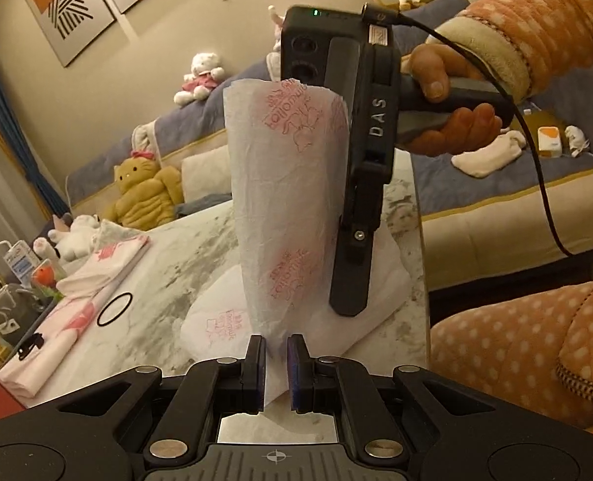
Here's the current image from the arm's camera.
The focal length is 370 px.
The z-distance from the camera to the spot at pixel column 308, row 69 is 24.1 cm.
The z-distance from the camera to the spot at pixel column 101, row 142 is 191.2 cm.
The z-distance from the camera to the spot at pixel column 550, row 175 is 74.6 cm.
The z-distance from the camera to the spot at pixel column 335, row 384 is 9.3 cm.
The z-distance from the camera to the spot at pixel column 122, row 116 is 181.0 cm.
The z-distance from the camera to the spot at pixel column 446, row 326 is 46.0 cm.
